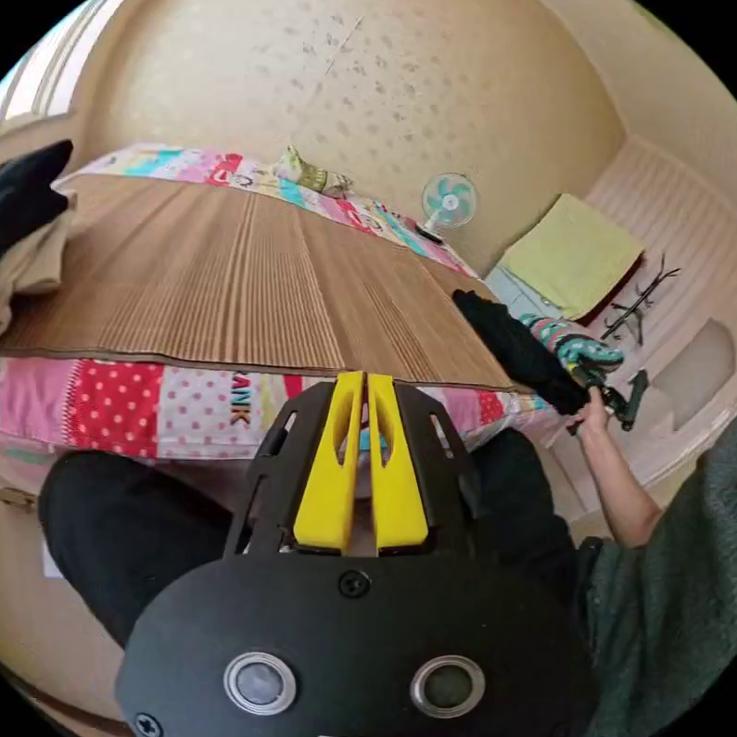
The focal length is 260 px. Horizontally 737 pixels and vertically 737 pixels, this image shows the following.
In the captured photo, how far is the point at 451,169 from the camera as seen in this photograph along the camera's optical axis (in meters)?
1.491

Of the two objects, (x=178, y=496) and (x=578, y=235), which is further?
(x=578, y=235)

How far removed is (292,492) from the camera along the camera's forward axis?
68 mm

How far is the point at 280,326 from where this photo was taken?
0.397m

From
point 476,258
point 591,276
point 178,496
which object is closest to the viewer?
point 178,496

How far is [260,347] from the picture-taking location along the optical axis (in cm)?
34.8

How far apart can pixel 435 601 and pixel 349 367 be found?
374 millimetres

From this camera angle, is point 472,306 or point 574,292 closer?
point 472,306

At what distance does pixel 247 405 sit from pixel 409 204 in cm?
185.9

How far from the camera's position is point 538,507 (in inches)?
15.07

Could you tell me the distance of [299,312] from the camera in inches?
17.51

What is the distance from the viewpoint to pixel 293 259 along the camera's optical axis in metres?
0.573

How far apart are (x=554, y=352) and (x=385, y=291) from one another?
0.612 meters

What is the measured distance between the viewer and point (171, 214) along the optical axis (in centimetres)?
47.4

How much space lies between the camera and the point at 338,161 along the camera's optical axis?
1316 millimetres

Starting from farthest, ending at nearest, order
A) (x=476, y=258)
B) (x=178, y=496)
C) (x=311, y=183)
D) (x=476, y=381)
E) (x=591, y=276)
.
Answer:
1. (x=476, y=258)
2. (x=591, y=276)
3. (x=311, y=183)
4. (x=476, y=381)
5. (x=178, y=496)

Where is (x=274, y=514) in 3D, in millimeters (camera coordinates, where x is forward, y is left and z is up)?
(62, 26, -39)

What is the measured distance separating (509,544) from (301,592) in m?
0.449

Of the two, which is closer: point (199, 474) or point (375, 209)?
point (199, 474)

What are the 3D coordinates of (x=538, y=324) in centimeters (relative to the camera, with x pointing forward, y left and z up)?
(87.4, -64.6, 17.6)

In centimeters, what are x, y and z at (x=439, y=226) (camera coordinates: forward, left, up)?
(156.5, -47.1, 94.1)

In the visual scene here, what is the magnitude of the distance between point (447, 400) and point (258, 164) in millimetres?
1549

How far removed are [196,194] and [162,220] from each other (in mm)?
264
